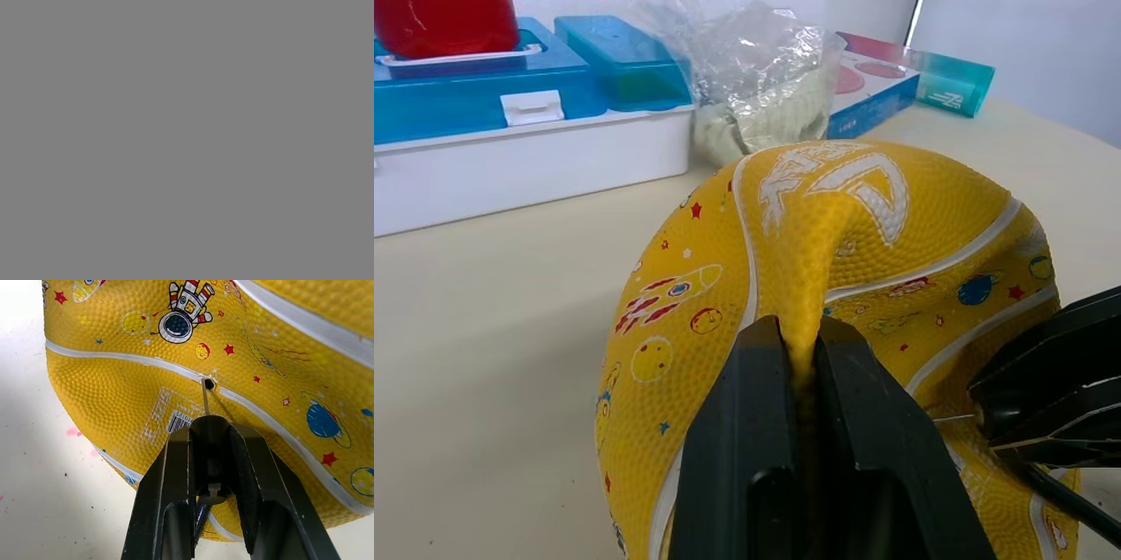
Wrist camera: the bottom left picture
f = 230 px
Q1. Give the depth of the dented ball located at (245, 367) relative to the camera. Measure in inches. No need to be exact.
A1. 4 in.

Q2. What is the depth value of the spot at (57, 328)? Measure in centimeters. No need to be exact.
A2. 11 cm.

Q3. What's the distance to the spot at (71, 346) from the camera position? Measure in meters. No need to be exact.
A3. 0.11 m.

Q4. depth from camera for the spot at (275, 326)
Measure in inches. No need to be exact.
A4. 3 in.

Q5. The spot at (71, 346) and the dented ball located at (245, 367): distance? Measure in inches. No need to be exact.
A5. 3 in.

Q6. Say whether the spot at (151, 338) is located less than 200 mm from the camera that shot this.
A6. Yes.

